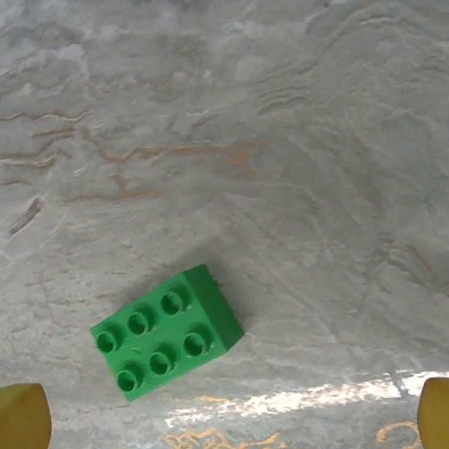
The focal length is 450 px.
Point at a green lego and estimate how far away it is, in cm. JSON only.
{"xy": [181, 325], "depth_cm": 15.6}
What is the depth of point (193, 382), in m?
0.178
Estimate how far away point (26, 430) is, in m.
0.085
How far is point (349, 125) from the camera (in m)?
0.149
